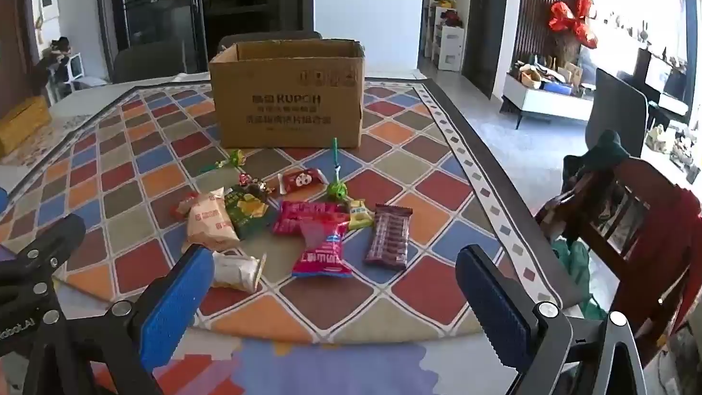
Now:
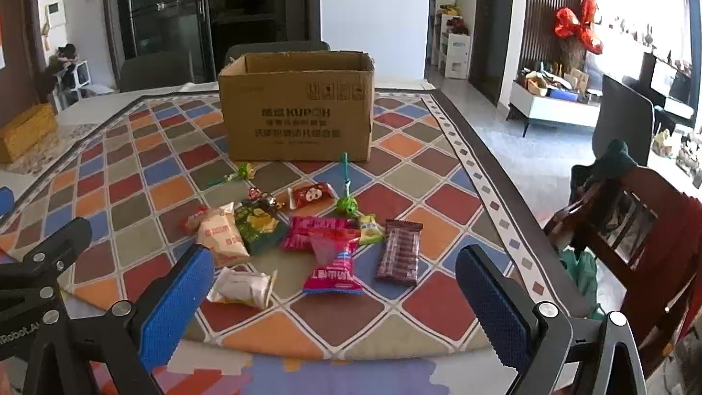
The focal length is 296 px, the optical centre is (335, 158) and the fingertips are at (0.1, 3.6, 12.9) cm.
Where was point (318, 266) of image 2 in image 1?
[307, 249]
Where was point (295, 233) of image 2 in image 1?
[284, 217]
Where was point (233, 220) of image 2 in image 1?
[223, 204]
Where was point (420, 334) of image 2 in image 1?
[410, 319]
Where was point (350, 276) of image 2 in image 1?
[339, 260]
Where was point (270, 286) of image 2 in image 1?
[259, 269]
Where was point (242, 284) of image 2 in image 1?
[231, 268]
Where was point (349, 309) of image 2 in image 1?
[338, 293]
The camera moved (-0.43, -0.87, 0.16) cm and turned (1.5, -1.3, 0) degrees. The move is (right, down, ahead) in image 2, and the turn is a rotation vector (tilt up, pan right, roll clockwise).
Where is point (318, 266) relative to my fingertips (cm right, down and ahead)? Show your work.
In image 1: (307, 249)
Lens distortion: small
With the camera's turn undone = (307, 249) rotated by (-1.5, 1.3, 0) degrees = (314, 257)
Shift in y = 257 − 266 = -9 px, too small to triangulate
Estimated depth ≈ 26.8 cm
Right of the camera ≈ -1.6 cm
Down from the camera ≈ 10.3 cm
Offset = (right, down, depth) − fingertips = (-1.6, 10.3, 26.8) − (0.1, 3.6, 12.9) = (-1.7, 6.7, 13.9) cm
Between the fingers? no
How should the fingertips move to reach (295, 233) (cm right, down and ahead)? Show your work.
In image 1: (284, 217)
Lens distortion: small
With the camera's turn undone = (284, 217) rotated by (-1.5, 1.3, 0) degrees = (291, 225)
Shift in y = 225 − 233 = -8 px, too small to triangulate
Estimated depth ≈ 31.9 cm
Right of the camera ≈ -4.5 cm
Down from the camera ≈ 8.3 cm
Offset = (right, down, depth) − fingertips = (-4.5, 8.3, 31.9) − (0.1, 3.6, 12.9) = (-4.6, 4.7, 19.0) cm
Between the fingers? no
